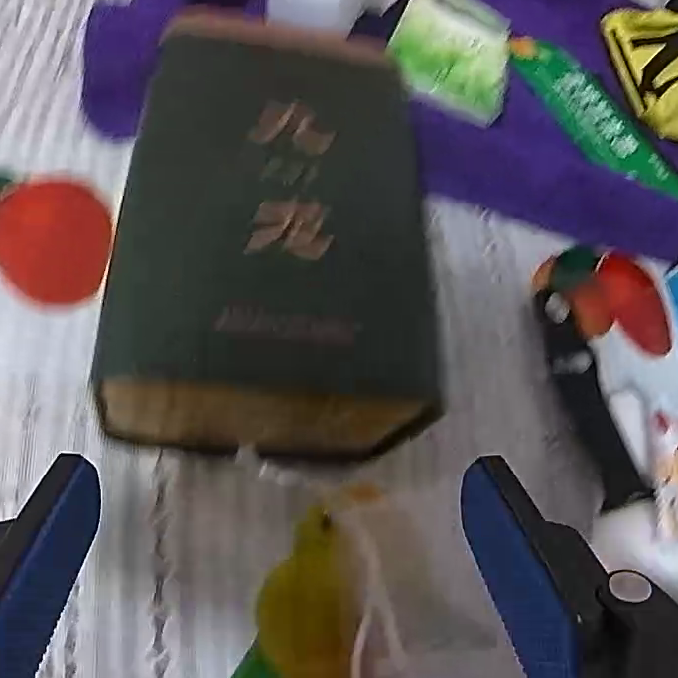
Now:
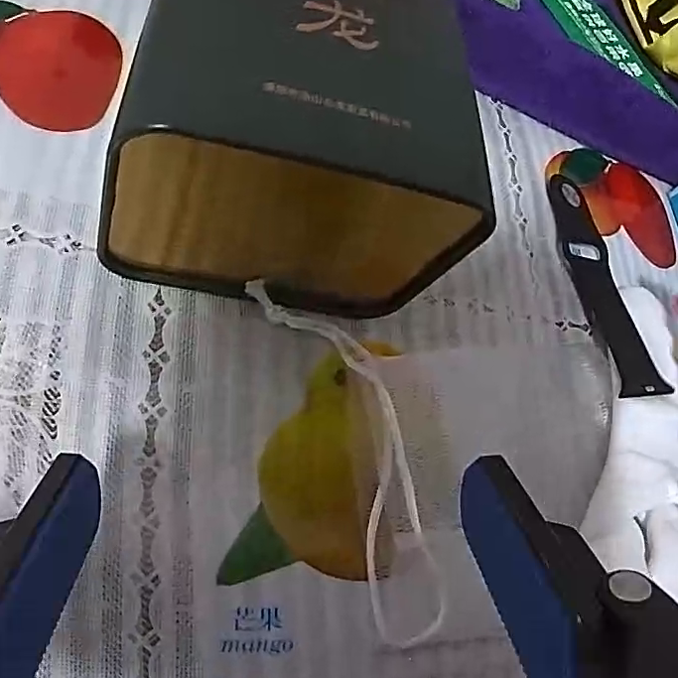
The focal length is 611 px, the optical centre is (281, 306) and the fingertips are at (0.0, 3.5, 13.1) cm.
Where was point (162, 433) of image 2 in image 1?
[168, 583]
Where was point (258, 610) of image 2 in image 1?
out of view
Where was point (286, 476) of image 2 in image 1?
[279, 610]
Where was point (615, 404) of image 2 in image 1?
[595, 521]
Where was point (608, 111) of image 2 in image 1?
[596, 208]
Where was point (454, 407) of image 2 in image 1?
[436, 539]
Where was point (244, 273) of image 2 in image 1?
[235, 440]
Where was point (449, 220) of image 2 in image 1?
[410, 403]
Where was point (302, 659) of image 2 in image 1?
out of view
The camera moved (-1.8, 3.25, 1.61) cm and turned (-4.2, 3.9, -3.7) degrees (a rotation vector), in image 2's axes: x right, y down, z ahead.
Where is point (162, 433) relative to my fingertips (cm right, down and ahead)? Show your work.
Match in image 1: (168, 583)
Lens distortion: too large to triangulate
Estimated depth: about 14.0 cm
Right of the camera = (x - centre x) * depth / focal length = (162 - 281) * 14.0 / 611 = -2.7 cm
Down from the camera = (y - centre y) * depth / focal length = (433 - 306) * 14.0 / 611 = 2.9 cm
From the fingertips = (right, down, depth) - fingertips = (-2.7, 2.9, 14.0) - (0.0, 3.5, 13.1) = (-2.7, -0.6, 0.9) cm
Between the fingers? maybe
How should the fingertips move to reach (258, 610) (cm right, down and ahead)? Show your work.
Match in image 1: out of view, so can't triangulate
Estimated depth: about 12.9 cm
Right of the camera: about -0.5 cm
Down from the camera: about 7.1 cm
From the fingertips = (right, down, depth) - fingertips = (-0.5, 7.1, 12.9) - (0.0, 3.5, 13.1) = (-0.5, 3.6, -0.2) cm
Between the fingers? no
